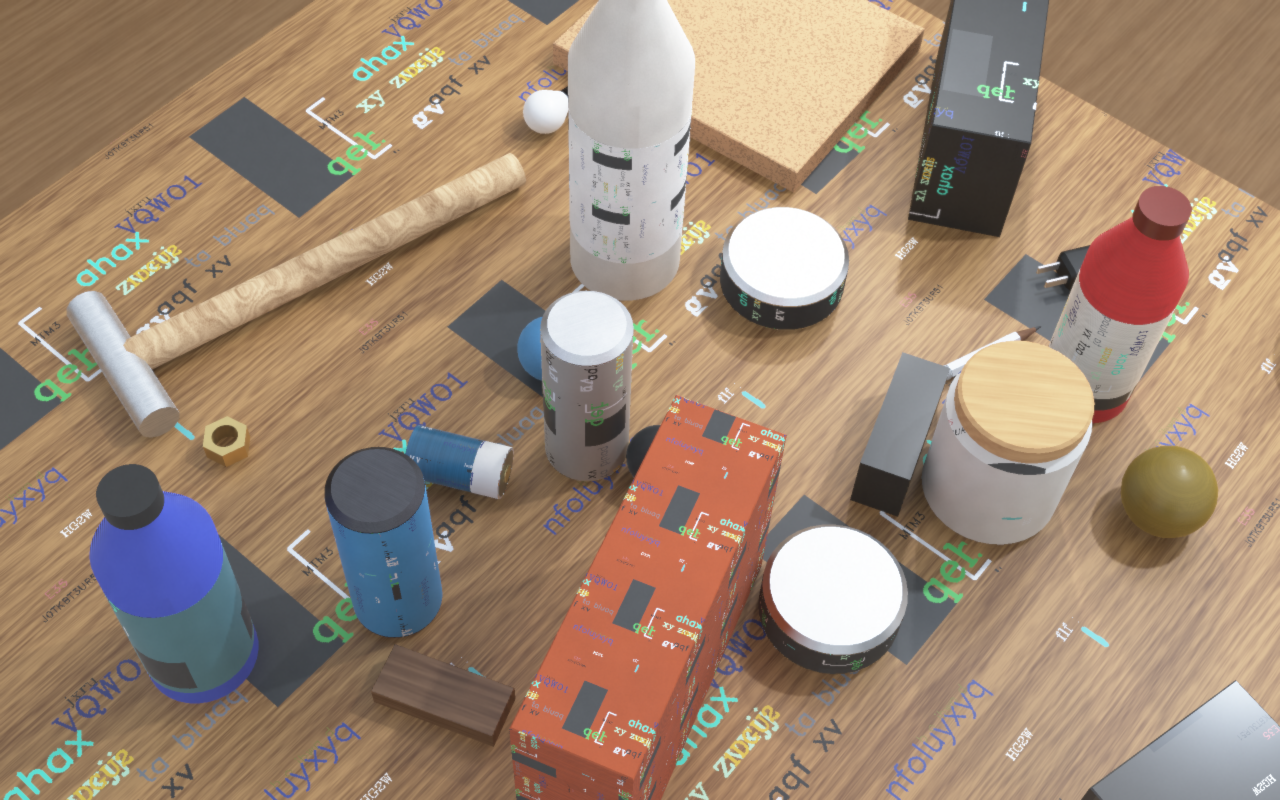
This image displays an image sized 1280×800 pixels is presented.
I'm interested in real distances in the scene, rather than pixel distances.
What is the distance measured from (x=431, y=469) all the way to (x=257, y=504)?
4.41 inches

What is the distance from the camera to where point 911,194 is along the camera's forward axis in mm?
1148

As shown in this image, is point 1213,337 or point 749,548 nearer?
point 749,548

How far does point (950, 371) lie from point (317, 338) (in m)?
0.418

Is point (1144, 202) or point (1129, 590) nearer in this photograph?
point (1144, 202)

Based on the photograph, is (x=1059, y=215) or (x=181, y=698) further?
(x=1059, y=215)

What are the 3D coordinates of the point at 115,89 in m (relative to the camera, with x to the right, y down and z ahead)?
(-0.801, -0.474, 2.445)

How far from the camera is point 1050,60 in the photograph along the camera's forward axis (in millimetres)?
2538

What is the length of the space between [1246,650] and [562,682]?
44.0cm

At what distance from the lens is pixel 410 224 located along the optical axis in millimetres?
1091

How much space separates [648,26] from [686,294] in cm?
23.2

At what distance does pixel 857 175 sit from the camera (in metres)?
1.156

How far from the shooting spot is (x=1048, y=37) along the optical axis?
8.422 ft

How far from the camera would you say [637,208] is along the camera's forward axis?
3.309ft

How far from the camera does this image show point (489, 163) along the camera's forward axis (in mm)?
1122

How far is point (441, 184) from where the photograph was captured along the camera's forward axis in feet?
3.741

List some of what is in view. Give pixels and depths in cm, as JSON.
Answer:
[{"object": "bottle", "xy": [171, 587], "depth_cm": 81.0}, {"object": "battery", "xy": [461, 461], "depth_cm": 97.6}]

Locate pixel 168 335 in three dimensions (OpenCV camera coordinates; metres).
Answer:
(-0.303, -0.042, 1.030)
